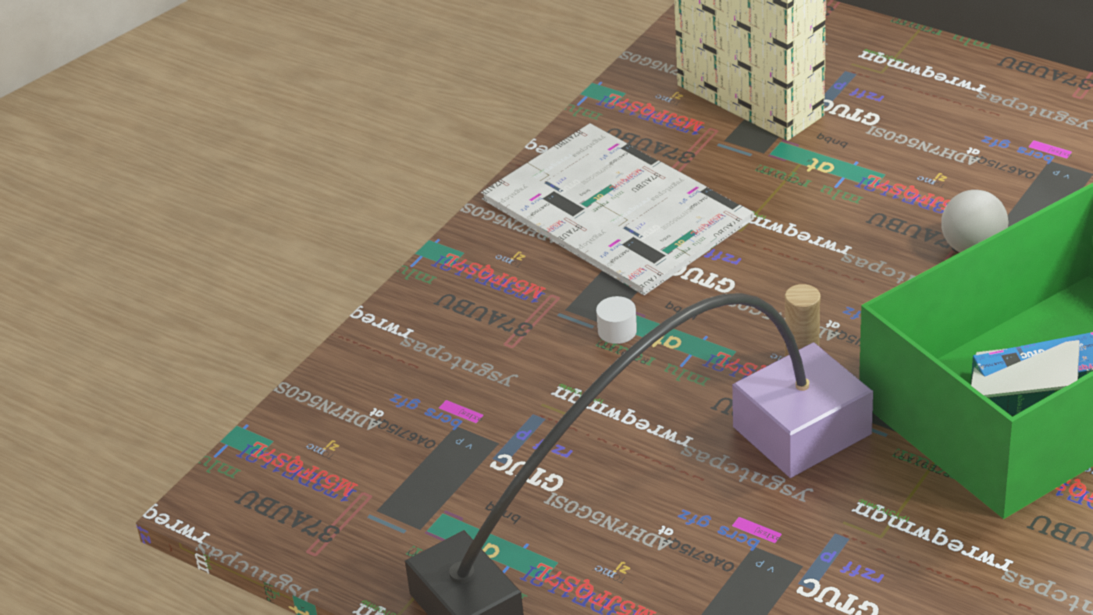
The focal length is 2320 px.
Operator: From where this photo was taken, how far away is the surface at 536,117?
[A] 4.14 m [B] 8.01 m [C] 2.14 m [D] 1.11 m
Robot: A
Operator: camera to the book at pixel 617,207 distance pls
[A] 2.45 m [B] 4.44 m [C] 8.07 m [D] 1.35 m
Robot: A
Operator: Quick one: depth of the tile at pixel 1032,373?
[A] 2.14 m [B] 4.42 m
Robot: A
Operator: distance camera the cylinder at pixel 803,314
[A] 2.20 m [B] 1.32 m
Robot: A
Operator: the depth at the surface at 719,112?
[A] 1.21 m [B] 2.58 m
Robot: B
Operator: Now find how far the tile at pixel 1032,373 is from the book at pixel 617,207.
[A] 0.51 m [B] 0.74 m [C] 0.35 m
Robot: A
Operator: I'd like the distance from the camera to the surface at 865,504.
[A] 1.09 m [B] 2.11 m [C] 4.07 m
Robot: B
